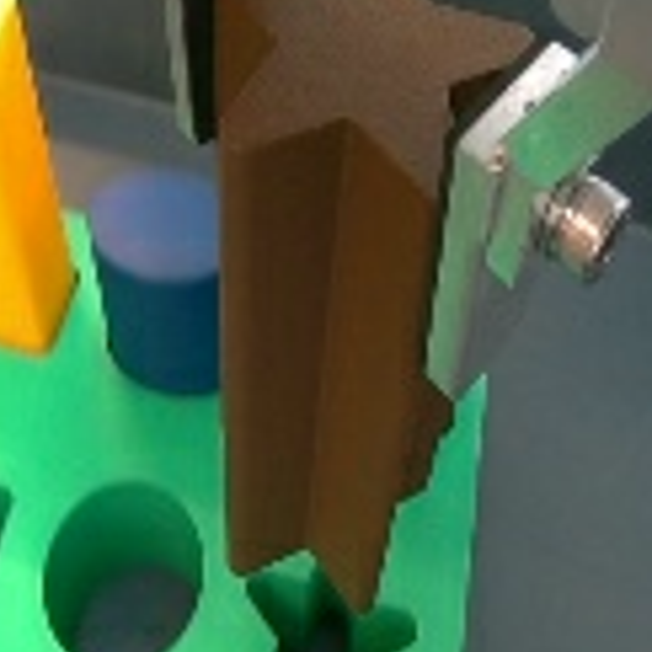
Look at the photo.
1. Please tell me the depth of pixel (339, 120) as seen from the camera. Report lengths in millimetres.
Close to 127 mm.
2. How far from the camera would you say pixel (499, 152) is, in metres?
Maybe 0.110 m.
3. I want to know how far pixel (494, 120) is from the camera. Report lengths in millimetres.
The depth is 114 mm.
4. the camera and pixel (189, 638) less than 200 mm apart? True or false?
false
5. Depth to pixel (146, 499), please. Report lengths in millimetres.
I'd estimate 292 mm.
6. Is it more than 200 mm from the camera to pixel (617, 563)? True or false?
true
